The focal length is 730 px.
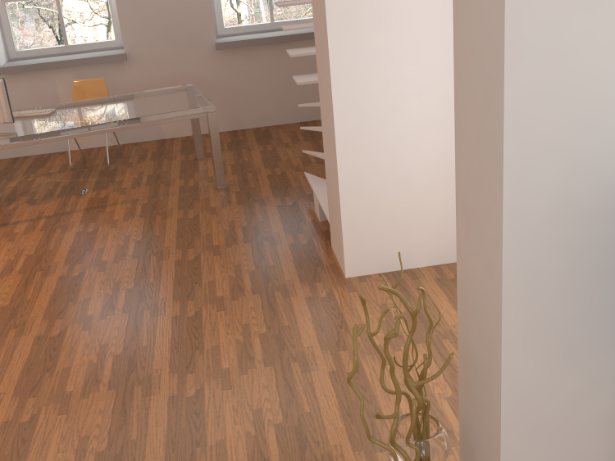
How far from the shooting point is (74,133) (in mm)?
5788

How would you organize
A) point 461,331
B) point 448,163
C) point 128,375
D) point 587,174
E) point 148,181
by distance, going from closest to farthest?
1. point 587,174
2. point 461,331
3. point 128,375
4. point 448,163
5. point 148,181

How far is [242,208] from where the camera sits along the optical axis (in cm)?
588

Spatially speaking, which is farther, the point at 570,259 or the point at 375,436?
the point at 375,436

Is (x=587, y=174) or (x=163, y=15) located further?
(x=163, y=15)

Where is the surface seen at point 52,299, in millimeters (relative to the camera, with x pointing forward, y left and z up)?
(4667, 1647, -444)

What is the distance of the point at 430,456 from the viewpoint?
2.34 meters

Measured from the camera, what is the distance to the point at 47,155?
25.7ft

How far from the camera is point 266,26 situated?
8096 mm

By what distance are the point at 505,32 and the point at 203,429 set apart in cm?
236

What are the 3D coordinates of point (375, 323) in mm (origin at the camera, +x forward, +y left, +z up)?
(4075, -379, -513)

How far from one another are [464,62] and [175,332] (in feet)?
8.91

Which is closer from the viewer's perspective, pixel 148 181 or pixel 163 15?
pixel 148 181

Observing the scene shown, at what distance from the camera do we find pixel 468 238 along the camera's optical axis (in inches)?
83.0

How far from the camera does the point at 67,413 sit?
3.54 meters

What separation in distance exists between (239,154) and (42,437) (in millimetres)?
4299

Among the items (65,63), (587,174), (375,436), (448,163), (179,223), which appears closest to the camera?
(587,174)

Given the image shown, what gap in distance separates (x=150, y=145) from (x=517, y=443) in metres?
6.41

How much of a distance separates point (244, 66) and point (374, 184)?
13.1 ft

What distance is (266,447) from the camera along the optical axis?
320 cm

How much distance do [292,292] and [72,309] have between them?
1.38 metres

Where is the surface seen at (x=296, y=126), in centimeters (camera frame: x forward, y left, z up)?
(808, 12, 116)

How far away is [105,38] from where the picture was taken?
376 inches
